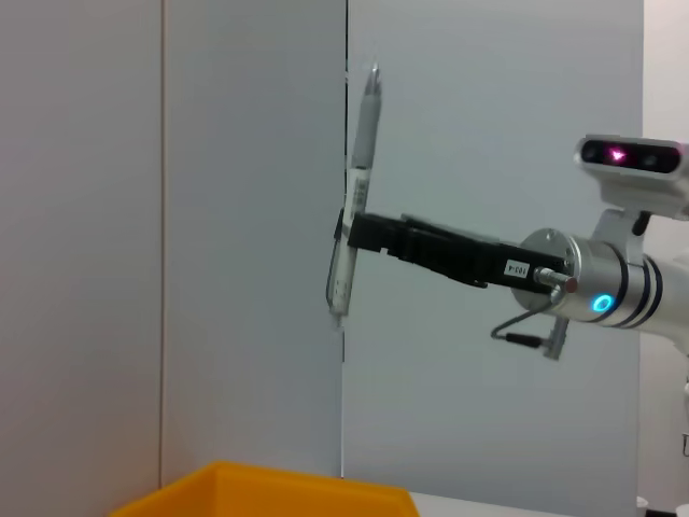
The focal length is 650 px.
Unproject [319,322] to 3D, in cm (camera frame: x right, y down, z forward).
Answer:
(-2.3, 8.0, 85.2)

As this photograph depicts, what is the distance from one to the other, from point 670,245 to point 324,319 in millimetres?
1813

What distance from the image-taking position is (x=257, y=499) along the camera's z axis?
1.891ft

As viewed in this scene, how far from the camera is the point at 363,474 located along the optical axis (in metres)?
0.929

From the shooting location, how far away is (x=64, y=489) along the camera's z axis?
1.526 feet

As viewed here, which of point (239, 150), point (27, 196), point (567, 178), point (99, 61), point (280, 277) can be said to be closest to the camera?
point (27, 196)

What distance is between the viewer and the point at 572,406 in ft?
2.815

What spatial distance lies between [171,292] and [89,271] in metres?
0.097

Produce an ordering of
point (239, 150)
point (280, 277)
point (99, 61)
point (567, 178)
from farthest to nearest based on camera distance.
point (567, 178) → point (280, 277) → point (239, 150) → point (99, 61)

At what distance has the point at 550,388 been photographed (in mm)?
863

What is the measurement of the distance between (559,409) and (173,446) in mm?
518

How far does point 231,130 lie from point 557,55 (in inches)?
17.84

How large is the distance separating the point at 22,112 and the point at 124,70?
108 millimetres

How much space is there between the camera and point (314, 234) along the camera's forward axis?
83.5 centimetres

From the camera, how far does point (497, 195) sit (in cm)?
87.0

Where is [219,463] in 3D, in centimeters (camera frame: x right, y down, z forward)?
(-10.7, 18.4, 59.7)

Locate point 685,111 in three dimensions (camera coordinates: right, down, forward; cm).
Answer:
(118.6, -51.1, 225.6)

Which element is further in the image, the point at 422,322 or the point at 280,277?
the point at 422,322

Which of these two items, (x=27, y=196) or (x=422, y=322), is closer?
(x=27, y=196)

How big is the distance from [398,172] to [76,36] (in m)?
0.514

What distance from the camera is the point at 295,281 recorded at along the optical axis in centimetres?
78.6

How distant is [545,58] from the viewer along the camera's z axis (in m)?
0.852

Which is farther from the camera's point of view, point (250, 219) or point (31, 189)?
point (250, 219)
